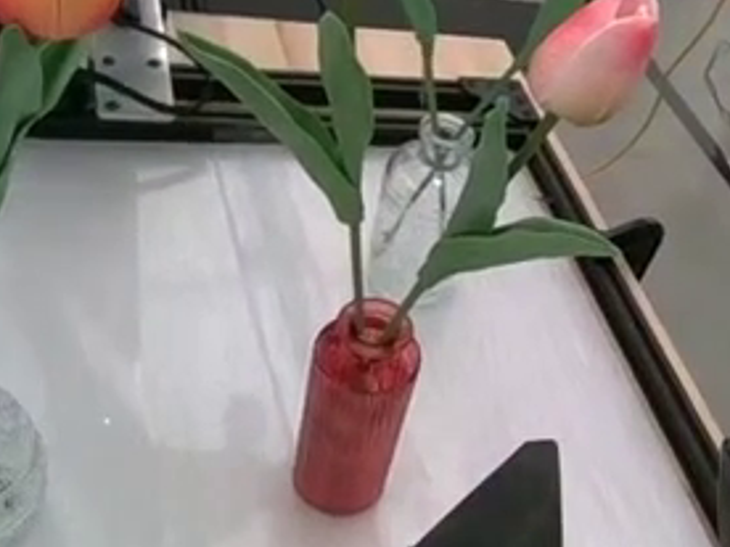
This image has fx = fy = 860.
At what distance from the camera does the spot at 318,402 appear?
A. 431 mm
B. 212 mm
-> A. 431 mm
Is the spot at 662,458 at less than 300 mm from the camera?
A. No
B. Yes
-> A. No
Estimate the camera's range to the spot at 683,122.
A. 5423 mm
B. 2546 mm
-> B. 2546 mm
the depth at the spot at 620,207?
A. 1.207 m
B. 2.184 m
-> B. 2.184 m
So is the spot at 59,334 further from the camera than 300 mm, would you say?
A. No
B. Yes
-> B. Yes
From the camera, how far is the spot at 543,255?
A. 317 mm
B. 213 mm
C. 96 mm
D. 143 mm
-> A. 317 mm
